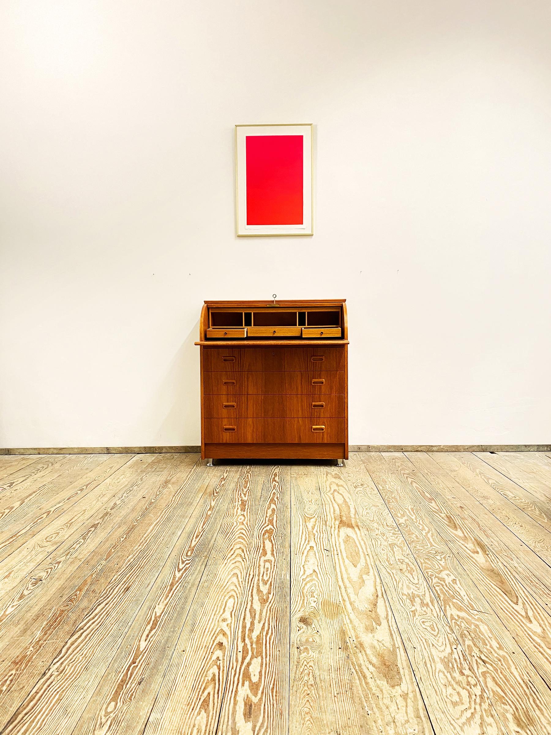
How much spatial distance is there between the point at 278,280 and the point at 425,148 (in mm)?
1245

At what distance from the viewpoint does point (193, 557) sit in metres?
1.87

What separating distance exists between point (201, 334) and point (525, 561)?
1984 mm

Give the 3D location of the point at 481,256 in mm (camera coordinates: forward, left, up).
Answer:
(3318, -1326, 713)

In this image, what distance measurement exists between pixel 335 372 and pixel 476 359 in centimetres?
103

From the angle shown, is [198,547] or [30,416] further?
[30,416]

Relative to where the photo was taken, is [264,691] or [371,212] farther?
[371,212]

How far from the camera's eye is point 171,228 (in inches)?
131

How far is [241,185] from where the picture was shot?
3275 millimetres

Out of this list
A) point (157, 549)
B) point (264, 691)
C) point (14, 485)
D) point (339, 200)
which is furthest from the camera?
point (339, 200)

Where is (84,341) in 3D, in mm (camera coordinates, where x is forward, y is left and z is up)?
(3396, 1258, 172)

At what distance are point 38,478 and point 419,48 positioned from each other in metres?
3.43

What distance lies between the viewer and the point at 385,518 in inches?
87.6

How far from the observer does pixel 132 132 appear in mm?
3281

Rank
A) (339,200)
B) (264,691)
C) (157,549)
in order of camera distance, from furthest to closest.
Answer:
(339,200), (157,549), (264,691)

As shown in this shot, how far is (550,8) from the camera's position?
3195 millimetres

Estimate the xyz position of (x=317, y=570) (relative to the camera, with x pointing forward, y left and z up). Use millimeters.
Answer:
(1761, -144, -691)

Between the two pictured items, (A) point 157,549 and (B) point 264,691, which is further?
(A) point 157,549

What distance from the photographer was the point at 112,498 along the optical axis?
2.53m

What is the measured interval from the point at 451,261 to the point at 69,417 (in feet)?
8.89

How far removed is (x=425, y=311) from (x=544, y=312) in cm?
77

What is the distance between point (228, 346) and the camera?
2926mm

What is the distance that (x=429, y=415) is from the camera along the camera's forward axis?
3395 millimetres
